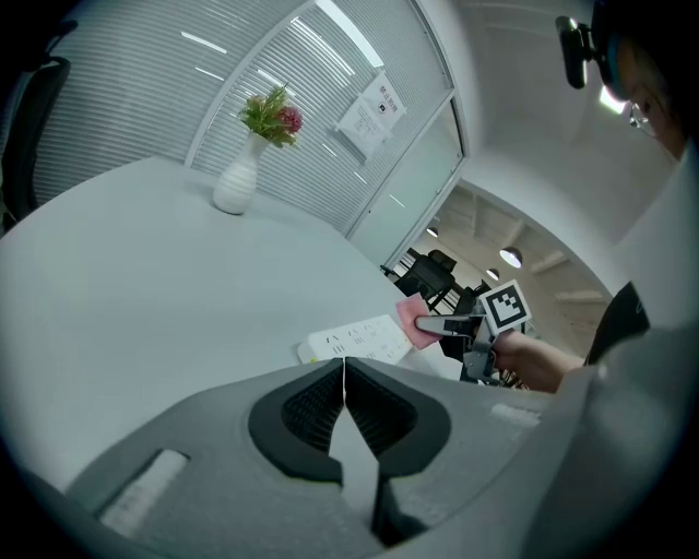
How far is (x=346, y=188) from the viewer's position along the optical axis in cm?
103.5

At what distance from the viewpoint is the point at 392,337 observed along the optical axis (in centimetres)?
27.4

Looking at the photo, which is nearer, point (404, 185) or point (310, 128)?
point (310, 128)

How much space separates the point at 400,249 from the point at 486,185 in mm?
1413

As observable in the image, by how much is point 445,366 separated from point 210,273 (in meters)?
0.54

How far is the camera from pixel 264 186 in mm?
720

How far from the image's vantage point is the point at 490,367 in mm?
196

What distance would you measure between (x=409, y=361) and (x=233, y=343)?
0.30 metres

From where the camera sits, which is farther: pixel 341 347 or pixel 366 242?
pixel 366 242

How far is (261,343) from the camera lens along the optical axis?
0.16 metres

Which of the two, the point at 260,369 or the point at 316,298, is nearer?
the point at 260,369

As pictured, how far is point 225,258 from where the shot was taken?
0.23 meters

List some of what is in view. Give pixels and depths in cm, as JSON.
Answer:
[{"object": "white vase", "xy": [235, 189], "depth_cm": 31.8}]

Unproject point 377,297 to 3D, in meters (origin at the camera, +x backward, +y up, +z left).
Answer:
(-0.471, -0.059, -0.085)

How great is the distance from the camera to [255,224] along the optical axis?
393 mm

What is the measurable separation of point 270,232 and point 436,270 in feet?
5.99

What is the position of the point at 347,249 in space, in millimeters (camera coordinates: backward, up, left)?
(-759, 130, 0)

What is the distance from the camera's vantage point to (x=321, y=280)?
363mm
